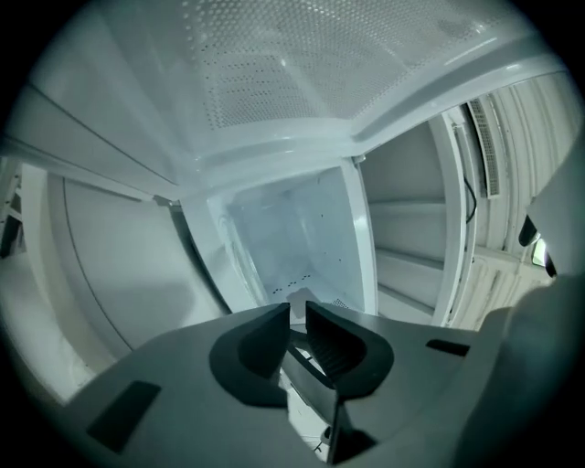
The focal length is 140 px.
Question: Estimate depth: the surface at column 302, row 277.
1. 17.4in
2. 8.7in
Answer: 1

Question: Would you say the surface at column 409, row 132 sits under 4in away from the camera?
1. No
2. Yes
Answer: 1

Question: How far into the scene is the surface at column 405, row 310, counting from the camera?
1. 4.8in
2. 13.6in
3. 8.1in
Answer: 2

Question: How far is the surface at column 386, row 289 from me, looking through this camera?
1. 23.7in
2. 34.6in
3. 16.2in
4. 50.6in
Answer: 3

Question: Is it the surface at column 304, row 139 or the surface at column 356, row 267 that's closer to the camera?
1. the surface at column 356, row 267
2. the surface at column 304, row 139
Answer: 2

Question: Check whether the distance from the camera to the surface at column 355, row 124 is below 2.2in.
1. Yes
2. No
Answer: 2

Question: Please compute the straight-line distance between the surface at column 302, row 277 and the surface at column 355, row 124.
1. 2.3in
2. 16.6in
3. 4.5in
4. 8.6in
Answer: 2

